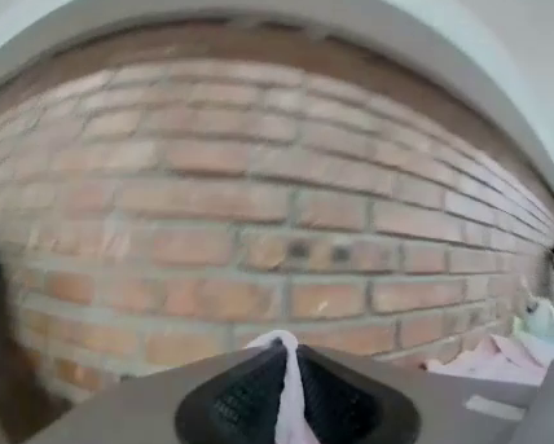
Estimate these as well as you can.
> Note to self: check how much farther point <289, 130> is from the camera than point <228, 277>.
Point <289, 130> is 6.0 centimetres farther back.
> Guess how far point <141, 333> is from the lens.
The camera is 19.2 centimetres from point <141, 333>.
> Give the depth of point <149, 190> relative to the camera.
Around 24.0 centimetres.
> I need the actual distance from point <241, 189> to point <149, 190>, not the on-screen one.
Around 12.5 centimetres.
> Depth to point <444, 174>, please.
Somewhere near 32.6 centimetres.
